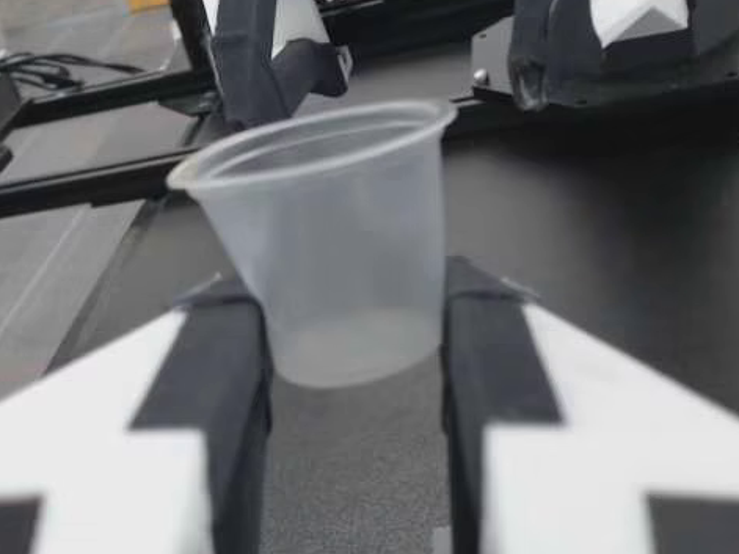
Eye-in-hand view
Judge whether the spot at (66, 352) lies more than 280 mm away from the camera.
Yep
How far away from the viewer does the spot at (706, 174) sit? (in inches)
20.5 in from the camera.
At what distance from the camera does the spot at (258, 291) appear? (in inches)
About 4.1 in from the camera.
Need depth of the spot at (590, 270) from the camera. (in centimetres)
It's roughly 46.9 cm from the lens.
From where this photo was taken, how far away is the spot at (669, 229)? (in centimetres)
Roughly 48.3 cm from the viewpoint.
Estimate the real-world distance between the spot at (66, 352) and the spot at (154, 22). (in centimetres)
I get 357.1 cm.
